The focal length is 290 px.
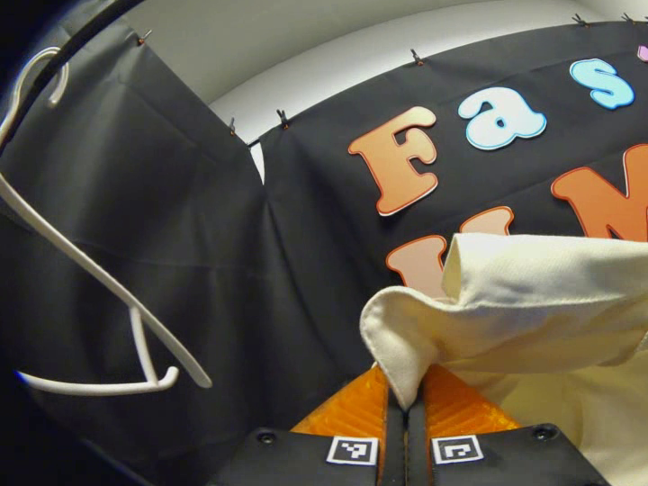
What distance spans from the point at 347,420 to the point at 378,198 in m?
0.709

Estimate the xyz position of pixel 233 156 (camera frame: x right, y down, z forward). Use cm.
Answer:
(-30.4, -30.1, 85.7)

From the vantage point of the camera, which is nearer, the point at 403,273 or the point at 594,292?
the point at 594,292

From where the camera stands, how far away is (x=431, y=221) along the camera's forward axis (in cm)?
66.1

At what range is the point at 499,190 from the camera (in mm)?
577

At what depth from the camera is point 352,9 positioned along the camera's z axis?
48.19 inches

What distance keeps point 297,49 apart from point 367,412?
206.6cm

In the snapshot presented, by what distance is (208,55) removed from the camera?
1.334m

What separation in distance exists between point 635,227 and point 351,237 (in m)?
0.751

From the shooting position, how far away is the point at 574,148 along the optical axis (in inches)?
18.38

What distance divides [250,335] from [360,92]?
2.983ft

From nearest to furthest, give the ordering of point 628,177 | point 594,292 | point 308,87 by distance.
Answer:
1. point 594,292
2. point 628,177
3. point 308,87

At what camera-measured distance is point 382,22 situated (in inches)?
53.23

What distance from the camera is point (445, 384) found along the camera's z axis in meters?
0.104

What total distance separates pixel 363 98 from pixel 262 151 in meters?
0.436

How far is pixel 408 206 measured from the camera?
2.297 feet

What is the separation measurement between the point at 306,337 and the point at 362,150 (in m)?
0.611

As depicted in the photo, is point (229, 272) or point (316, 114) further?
point (316, 114)

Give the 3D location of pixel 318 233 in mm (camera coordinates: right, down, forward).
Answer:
(-18, -30, 816)

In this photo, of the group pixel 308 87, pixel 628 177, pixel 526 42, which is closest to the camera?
pixel 628 177

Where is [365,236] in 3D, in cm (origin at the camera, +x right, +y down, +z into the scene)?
(11.0, -2.0, 75.5)

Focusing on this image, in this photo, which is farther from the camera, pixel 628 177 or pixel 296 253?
pixel 296 253

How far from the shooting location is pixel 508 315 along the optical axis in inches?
3.64
